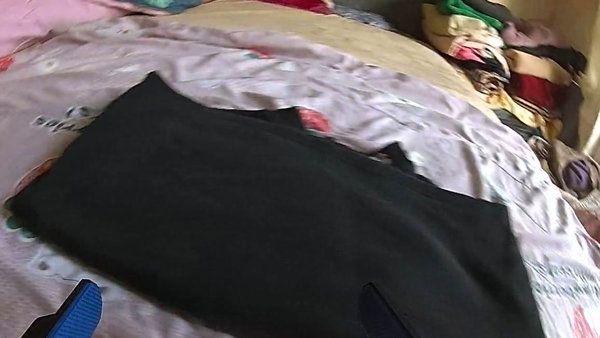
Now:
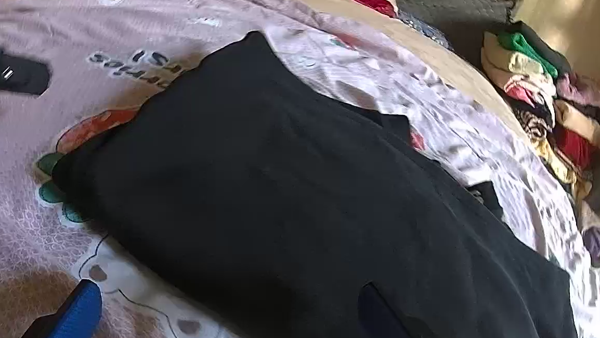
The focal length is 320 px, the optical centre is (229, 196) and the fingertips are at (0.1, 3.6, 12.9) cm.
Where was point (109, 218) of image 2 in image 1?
[50, 231]
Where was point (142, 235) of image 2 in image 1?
[74, 240]
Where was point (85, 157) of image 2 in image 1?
[28, 193]
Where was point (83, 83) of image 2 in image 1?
[31, 142]
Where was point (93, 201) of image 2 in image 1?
[38, 222]
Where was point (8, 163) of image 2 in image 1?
out of view
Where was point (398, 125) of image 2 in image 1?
[288, 116]
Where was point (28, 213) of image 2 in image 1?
out of view
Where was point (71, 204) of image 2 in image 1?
[27, 227]
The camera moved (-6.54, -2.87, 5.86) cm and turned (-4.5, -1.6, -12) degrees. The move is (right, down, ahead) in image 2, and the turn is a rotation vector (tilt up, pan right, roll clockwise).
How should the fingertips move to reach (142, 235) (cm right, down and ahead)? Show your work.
Same point in image 1: (74, 240)
Lens distortion: too large to triangulate
Depth ≈ 13.6 cm
Right of the camera ≈ -3.9 cm
Down from the camera ≈ 1.7 cm
Offset = (right, down, depth) - fingertips = (-3.9, 1.7, 13.6) - (0.1, 3.6, 12.9) = (-4.0, -1.9, 0.7) cm
Between the fingers? maybe
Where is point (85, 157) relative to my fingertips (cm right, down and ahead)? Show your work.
Same point in image 1: (28, 193)
Lens distortion: too large to triangulate
Depth ≈ 13.9 cm
Right of the camera ≈ -6.8 cm
Down from the camera ≈ -1.8 cm
Offset = (right, down, depth) - fingertips = (-6.8, -1.8, 13.9) - (0.1, 3.6, 12.9) = (-6.9, -5.4, 1.0) cm
Between the fingers? no
